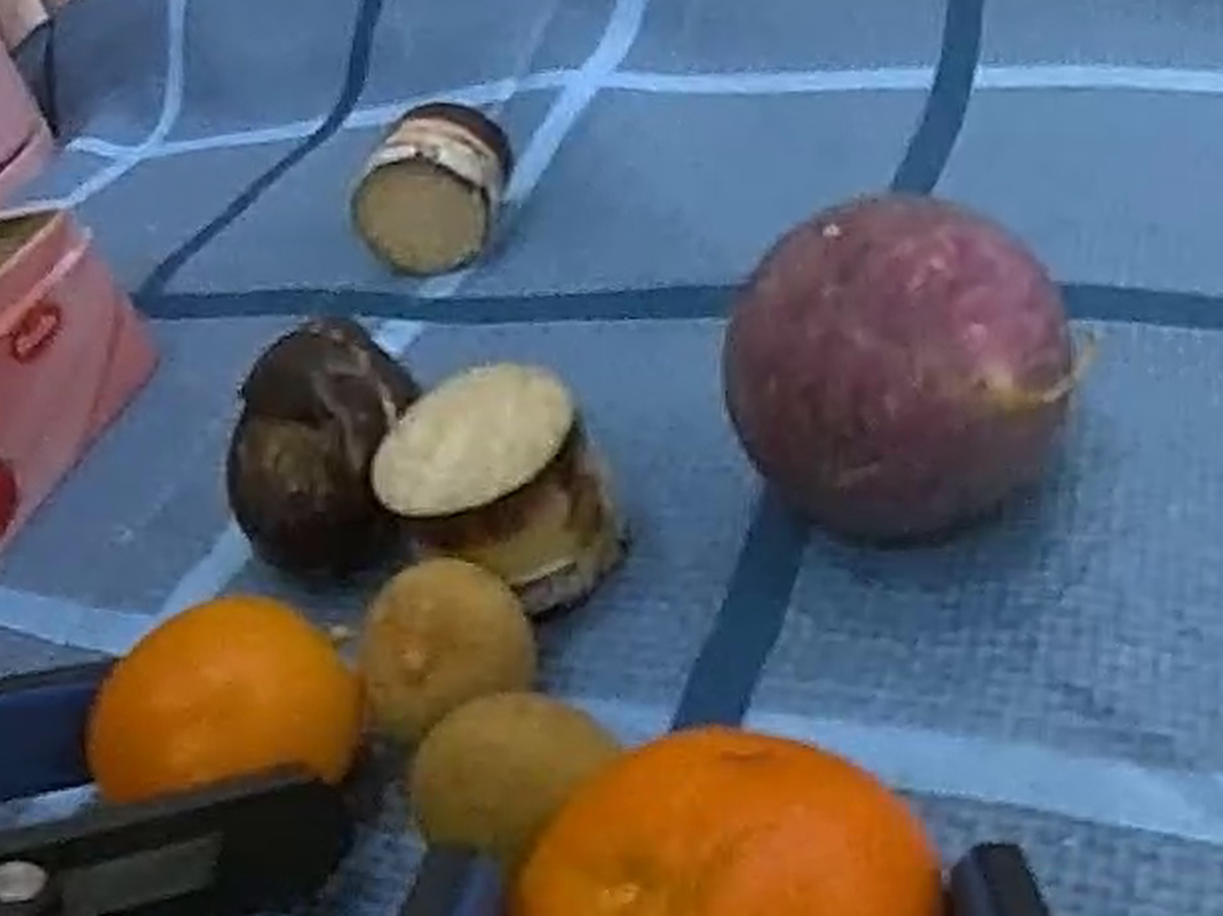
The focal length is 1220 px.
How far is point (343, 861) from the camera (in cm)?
16.3
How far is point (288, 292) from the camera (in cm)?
29.0
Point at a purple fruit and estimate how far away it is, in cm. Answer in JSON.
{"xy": [900, 367], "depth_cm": 15.6}
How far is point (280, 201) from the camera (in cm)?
33.3
